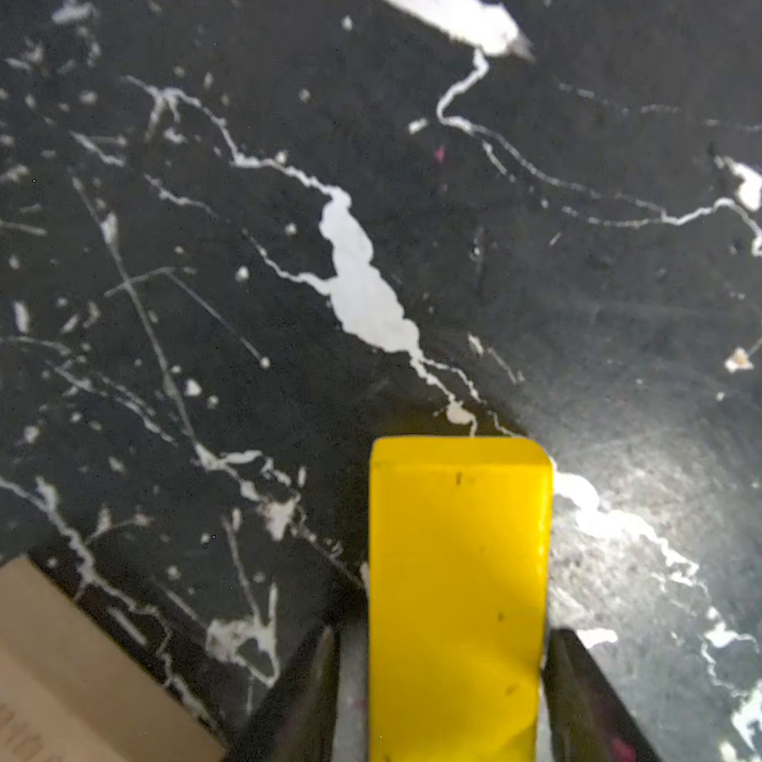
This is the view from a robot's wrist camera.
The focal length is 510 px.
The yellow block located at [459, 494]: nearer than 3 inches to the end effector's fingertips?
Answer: yes
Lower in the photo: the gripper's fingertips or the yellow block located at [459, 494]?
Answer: the gripper's fingertips
